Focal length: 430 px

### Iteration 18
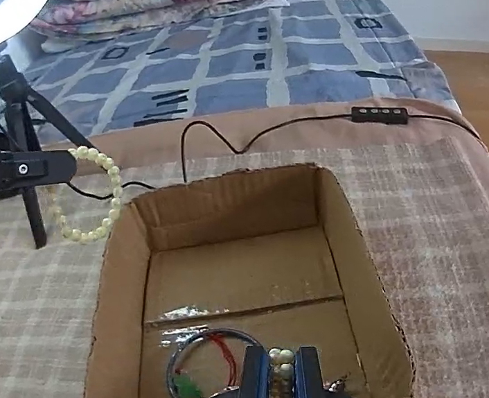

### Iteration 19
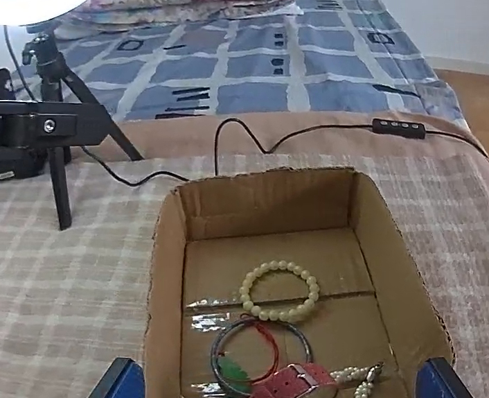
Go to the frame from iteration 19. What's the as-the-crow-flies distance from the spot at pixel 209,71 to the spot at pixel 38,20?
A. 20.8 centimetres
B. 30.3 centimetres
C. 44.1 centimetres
C. 44.1 centimetres
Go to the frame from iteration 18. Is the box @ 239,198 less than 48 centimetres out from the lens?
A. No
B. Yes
B. Yes

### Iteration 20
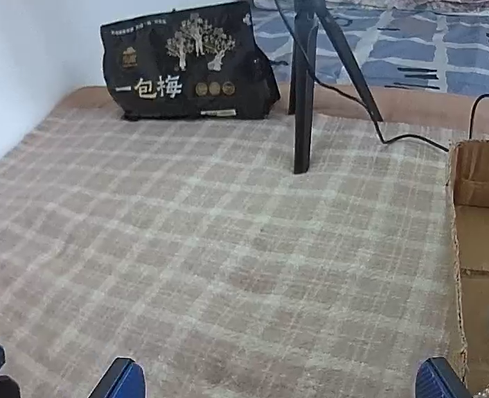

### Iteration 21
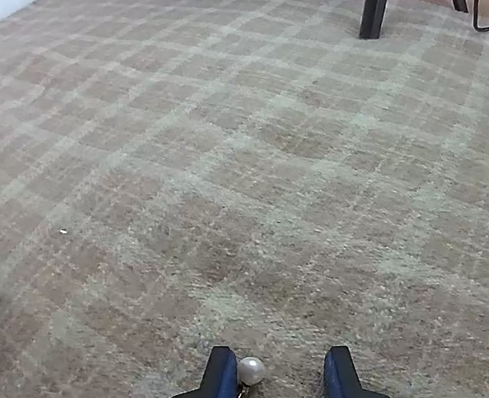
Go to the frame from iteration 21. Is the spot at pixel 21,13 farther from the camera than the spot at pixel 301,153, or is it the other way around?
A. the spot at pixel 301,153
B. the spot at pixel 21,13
B. the spot at pixel 21,13
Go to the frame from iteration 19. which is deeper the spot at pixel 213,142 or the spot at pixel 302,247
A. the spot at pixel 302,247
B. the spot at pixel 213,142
B. the spot at pixel 213,142

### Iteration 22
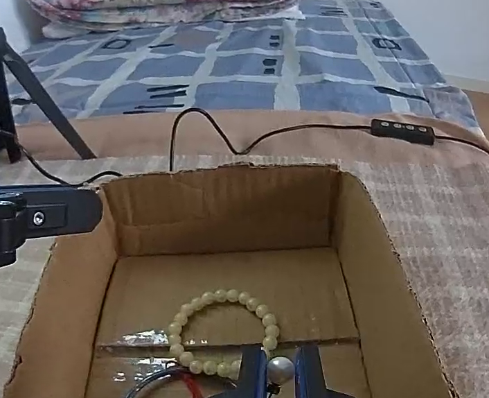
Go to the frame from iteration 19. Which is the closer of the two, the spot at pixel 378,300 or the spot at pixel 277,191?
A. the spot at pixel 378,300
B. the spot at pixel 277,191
A. the spot at pixel 378,300
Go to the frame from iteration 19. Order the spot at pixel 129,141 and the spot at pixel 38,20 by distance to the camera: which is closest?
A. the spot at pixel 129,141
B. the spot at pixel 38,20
B. the spot at pixel 38,20
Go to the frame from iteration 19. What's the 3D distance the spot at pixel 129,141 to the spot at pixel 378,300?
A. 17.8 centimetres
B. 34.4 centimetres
B. 34.4 centimetres
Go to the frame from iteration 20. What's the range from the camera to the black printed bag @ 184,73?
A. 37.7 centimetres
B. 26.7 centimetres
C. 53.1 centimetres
C. 53.1 centimetres
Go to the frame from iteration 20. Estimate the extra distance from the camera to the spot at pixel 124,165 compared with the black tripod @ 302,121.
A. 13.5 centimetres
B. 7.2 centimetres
B. 7.2 centimetres
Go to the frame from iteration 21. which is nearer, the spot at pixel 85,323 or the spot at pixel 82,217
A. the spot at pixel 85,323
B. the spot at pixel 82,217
A. the spot at pixel 85,323
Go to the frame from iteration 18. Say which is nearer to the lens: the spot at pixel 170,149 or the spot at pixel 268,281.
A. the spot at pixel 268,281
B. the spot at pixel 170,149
A. the spot at pixel 268,281
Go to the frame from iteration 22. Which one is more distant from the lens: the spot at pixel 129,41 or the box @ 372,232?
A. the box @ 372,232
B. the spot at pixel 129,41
B. the spot at pixel 129,41
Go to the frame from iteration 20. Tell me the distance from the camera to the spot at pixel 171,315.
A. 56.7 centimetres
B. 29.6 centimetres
B. 29.6 centimetres
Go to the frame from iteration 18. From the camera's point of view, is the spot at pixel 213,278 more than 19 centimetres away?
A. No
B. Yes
B. Yes
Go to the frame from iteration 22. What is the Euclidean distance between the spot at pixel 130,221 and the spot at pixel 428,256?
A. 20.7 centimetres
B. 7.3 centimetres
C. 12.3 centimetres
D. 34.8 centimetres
A. 20.7 centimetres
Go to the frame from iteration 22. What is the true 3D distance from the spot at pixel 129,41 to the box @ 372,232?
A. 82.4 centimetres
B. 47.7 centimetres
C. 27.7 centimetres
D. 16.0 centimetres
A. 82.4 centimetres
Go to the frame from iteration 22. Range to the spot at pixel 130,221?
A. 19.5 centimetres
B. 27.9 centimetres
B. 27.9 centimetres
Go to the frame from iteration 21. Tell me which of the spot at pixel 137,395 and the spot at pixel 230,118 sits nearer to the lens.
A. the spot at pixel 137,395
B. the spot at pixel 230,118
A. the spot at pixel 137,395
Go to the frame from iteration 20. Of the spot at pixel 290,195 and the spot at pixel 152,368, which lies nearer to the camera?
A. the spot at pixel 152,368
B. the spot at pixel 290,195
A. the spot at pixel 152,368
